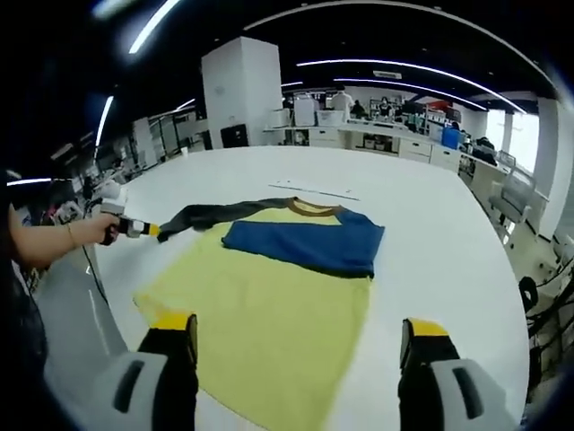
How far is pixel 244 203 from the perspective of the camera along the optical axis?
18.94 inches

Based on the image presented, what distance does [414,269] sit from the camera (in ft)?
0.890

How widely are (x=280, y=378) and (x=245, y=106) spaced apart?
300.4 centimetres

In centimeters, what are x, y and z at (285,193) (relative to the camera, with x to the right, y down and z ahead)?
(-2.7, -10.4, 53.3)

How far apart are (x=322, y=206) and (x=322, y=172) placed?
239 mm

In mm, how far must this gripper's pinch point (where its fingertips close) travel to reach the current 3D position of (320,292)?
133

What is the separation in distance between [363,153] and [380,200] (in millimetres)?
510

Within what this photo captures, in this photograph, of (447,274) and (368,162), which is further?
(368,162)

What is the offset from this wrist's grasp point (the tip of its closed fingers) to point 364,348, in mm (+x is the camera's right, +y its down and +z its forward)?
(69, 83, 51)

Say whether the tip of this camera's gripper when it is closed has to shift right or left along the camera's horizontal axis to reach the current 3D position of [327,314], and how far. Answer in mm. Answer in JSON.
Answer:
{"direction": "right", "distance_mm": 30}

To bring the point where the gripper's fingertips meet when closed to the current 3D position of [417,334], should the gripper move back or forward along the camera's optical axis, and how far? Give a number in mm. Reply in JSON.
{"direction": "back", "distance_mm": 51}

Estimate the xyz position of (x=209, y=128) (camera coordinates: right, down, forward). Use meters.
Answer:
(-1.514, -1.786, 2.742)

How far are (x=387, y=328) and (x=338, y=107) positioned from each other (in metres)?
3.042

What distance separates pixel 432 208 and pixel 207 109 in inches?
139.22

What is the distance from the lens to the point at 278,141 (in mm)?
2965

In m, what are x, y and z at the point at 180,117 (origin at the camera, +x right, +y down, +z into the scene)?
(-3.422, -3.374, 4.133)

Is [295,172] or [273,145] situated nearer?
[295,172]

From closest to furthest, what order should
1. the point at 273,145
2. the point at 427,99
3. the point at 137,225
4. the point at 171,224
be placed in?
the point at 137,225, the point at 171,224, the point at 273,145, the point at 427,99

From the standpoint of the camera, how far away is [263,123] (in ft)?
8.607

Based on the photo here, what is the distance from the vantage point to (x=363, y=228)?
36.3 cm

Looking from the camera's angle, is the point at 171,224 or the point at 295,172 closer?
the point at 171,224

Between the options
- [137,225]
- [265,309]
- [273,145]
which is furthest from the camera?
[273,145]

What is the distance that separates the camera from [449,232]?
333 mm

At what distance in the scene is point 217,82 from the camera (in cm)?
221.7

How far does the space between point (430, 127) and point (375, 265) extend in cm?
272.1

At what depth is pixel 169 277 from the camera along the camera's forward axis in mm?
293

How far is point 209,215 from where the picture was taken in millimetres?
441
